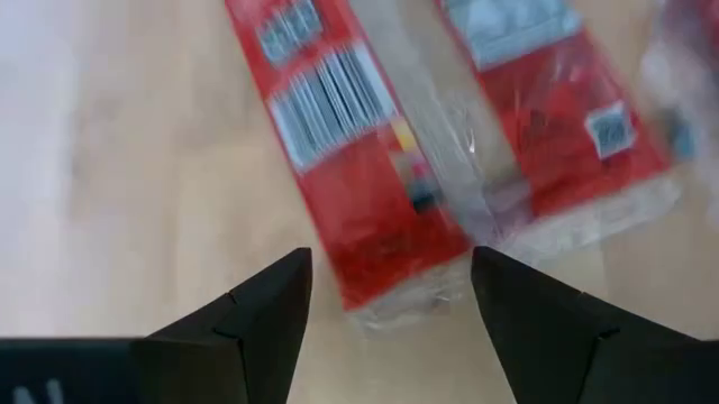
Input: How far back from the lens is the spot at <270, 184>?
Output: Roughly 125 millimeters.
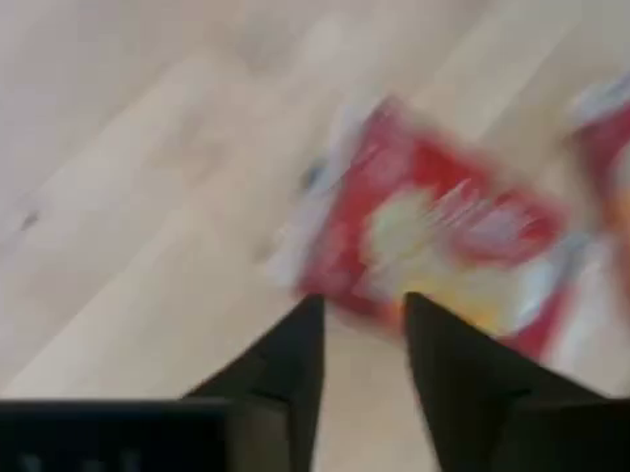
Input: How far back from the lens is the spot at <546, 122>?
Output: Roughly 263 millimeters.
